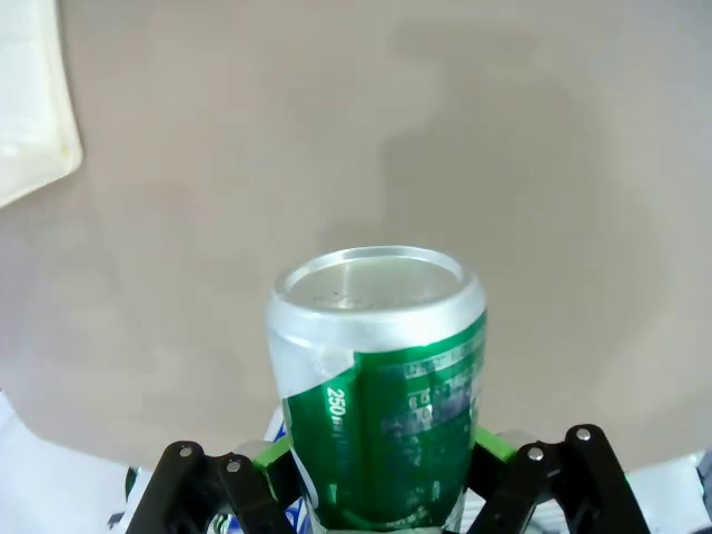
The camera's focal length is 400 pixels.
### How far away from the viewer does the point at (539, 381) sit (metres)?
0.299 metres

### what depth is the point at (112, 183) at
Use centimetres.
27.6 centimetres

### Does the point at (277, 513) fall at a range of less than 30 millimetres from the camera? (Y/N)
N

